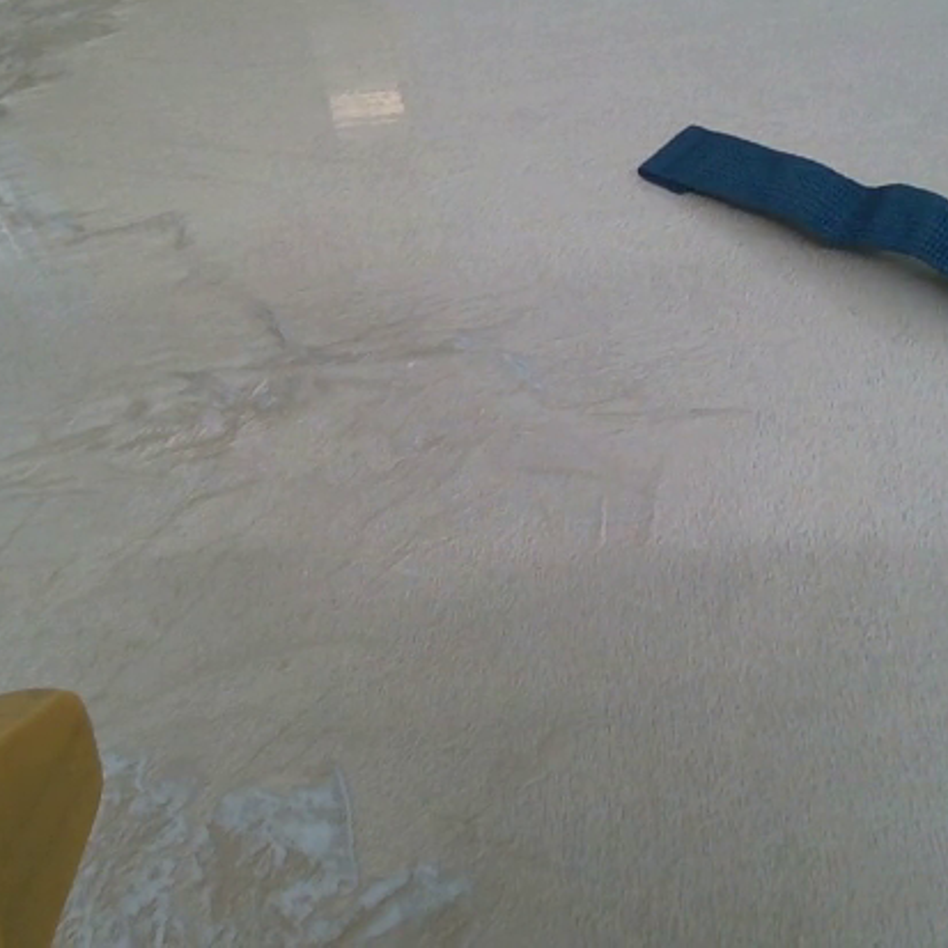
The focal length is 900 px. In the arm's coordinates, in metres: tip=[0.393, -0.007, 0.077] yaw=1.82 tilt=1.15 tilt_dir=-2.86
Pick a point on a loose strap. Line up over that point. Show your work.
Loose strap: at (946, 260)
Spot straight below the gripper: (554, 855)
Gap right in the picture ≈ 0.091 m
Gap up in the picture ≈ 0.120 m
Picture right, in the arm's axes = (cos(yaw), sin(yaw)) = (cos(1.82), sin(1.82)) = (-0.247, 0.969)
Picture up, in the arm's axes = (-sin(yaw), cos(yaw)) = (-0.969, -0.247)
Move = gap right × picture right + gap up × picture up = 0.091 × (-0.247, 0.969) + 0.120 × (-0.969, -0.247) = (-0.139, 0.059) m
New position = tip + move = (0.393, -0.007) + (-0.139, 0.059) = (0.254, 0.052) m
Length of the move = √((-0.139)² + 0.059²) = 0.151 m
Lined up before the move (within 0.02 m)? 0.151 ≥ 0.02, so no
